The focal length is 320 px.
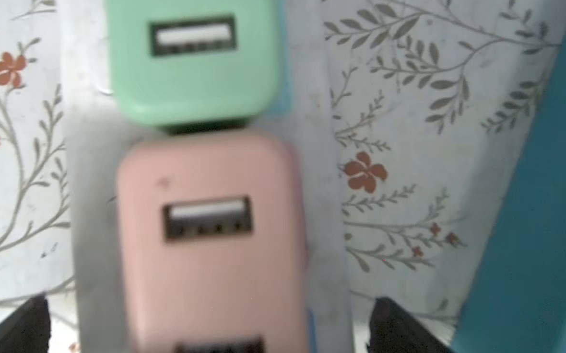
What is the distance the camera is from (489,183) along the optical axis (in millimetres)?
141

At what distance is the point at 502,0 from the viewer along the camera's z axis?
0.136 meters

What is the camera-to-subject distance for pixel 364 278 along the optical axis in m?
0.134

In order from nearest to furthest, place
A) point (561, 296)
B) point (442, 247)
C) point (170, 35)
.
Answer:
point (170, 35) < point (561, 296) < point (442, 247)

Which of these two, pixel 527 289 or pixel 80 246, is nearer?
pixel 80 246

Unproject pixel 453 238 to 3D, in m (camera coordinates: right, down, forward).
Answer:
(0.060, 0.020, 0.140)

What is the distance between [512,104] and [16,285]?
0.196 metres

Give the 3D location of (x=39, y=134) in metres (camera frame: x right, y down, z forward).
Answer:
(-0.091, -0.014, 0.104)

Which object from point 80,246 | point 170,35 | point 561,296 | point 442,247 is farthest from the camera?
point 442,247

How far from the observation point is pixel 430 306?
140 millimetres

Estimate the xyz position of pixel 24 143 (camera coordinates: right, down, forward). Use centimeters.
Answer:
(-9.6, -1.1, 10.3)

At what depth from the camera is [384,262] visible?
5.32 inches

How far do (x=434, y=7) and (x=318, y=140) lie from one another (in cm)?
7.7

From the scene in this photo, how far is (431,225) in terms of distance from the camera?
0.137m

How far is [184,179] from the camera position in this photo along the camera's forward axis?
0.044 metres

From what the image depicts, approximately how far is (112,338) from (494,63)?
0.516 feet

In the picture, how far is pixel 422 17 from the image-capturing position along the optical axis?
13.0 cm

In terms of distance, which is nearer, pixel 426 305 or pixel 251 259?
pixel 251 259

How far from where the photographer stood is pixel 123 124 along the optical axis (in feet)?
0.270

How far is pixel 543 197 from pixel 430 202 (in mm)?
32

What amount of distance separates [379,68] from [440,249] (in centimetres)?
6.6

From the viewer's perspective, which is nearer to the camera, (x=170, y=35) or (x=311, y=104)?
(x=170, y=35)
